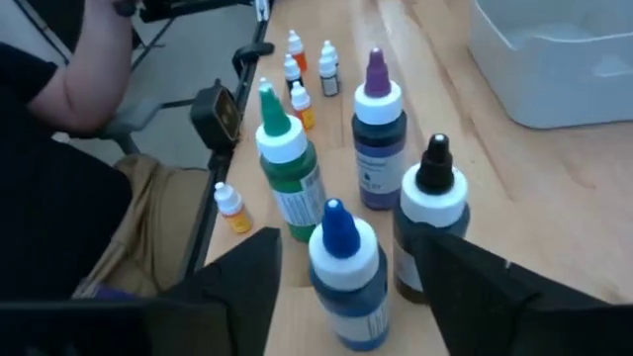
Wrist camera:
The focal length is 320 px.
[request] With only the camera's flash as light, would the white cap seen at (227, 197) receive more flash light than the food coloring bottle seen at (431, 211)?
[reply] No
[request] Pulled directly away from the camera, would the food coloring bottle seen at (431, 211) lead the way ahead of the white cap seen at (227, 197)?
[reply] No
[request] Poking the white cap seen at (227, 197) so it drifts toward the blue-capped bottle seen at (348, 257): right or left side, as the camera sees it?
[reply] Left
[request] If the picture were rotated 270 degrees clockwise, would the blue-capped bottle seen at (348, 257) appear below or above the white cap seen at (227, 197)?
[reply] Above
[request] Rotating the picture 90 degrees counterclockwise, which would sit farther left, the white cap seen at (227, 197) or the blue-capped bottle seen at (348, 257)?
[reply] The white cap
